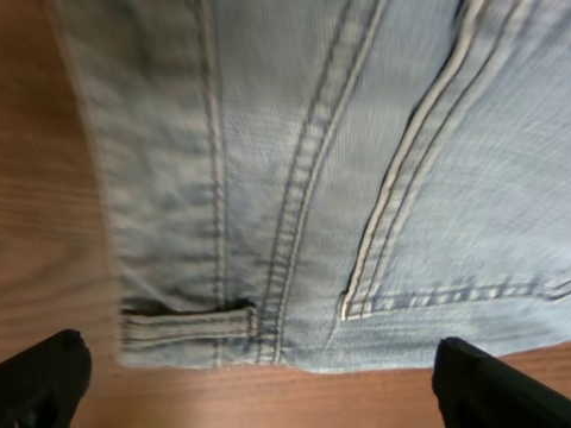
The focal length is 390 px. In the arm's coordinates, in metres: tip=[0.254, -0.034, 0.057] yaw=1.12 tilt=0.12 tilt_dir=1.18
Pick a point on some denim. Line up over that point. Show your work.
Denim: pixel (368, 153)
Where the gripper would land: (240, 228)
Error right in the picture ≈ 0.049 m
Error up in the picture ≈ 0.030 m
Picture right, in the arm's axes = (cos(yaw), sin(yaw)) = (cos(1.12), sin(1.12)) = (0.436, 0.900)
Picture up, in the arm's axes = (-sin(yaw), cos(yaw)) = (-0.900, 0.436)
Move = error right * picture right + error up * picture up = 0.049 * (0.436, 0.900) + 0.030 * (-0.900, 0.436) = (-0.006, 0.057) m
New position = tip + move = (0.254, -0.034) + (-0.006, 0.057) = (0.248, 0.023) m
Distance to move = sqrt((-0.006)^2 + 0.057^2) = 0.057 m
Already lined up (within 0.02 m)? 0.057 >= 0.02, so no
